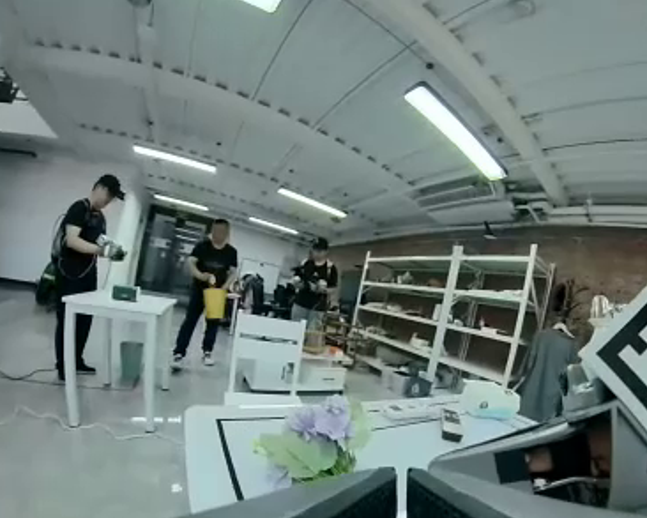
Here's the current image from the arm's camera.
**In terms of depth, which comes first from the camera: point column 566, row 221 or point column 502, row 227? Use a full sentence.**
Of point column 566, row 221 and point column 502, row 227, the shallower in depth is point column 566, row 221.

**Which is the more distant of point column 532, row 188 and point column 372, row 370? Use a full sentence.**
Of point column 532, row 188 and point column 372, row 370, the camera is farther from point column 372, row 370.

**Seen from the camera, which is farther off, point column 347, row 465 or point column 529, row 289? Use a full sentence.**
For point column 347, row 465 versus point column 529, row 289, the deeper object is point column 529, row 289.

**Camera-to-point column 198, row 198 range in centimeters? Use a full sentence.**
The distance between the camera and point column 198, row 198 comes out to 585 cm.

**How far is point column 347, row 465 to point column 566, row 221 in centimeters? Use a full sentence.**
The direct distance between point column 347, row 465 and point column 566, row 221 works out to 329 cm.

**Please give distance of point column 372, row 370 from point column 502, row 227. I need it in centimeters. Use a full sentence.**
Point column 502, row 227 lies at a distance from point column 372, row 370 of about 286 cm.

